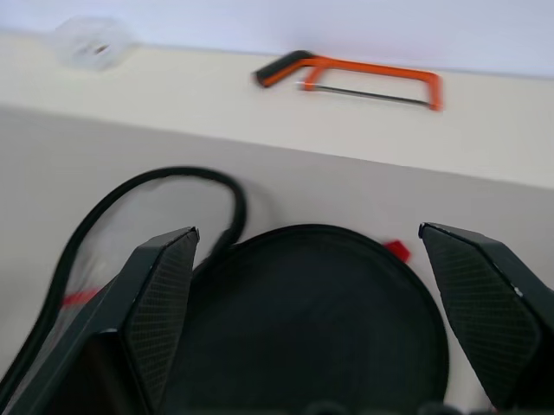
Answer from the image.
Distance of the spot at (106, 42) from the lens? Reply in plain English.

It's about 24.2 inches away.

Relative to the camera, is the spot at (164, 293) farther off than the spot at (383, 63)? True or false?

false

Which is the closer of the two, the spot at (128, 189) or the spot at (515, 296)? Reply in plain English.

The spot at (515, 296) is closer to the camera.

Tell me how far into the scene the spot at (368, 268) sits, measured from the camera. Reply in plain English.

Maybe 12.1 inches.

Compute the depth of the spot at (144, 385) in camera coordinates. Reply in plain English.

Maybe 2.6 inches.

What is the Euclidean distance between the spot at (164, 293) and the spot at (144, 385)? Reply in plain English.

That's roughly 0.7 inches.

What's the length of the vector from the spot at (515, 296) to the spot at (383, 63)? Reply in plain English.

21.3 inches or so.

